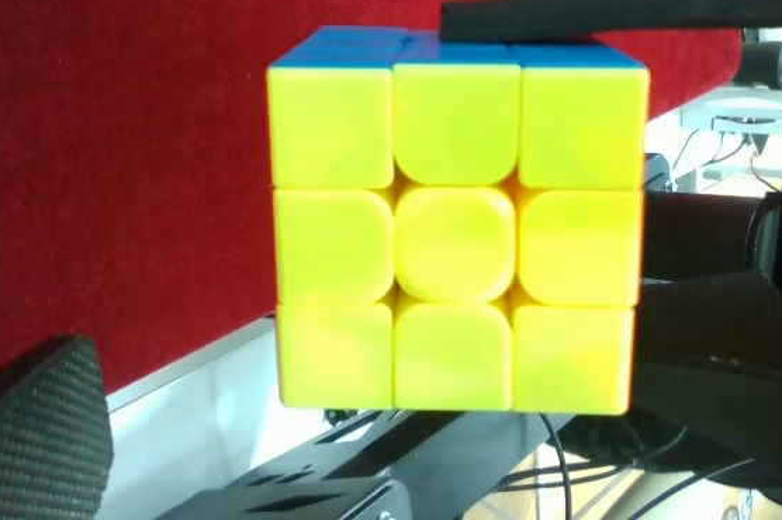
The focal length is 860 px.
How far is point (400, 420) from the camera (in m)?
0.586
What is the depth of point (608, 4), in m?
0.126
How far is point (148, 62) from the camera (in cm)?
37.1
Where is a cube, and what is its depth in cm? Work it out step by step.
Position in the image: (332, 232)
Endpoints: (276, 247), (391, 247)
Span in the image = 391 − 276 = 115 px
True span ≈ 1.5 cm
Distance = focal length × true span / span in the image = 860 × 1.5 / 115 = 11.2 cm
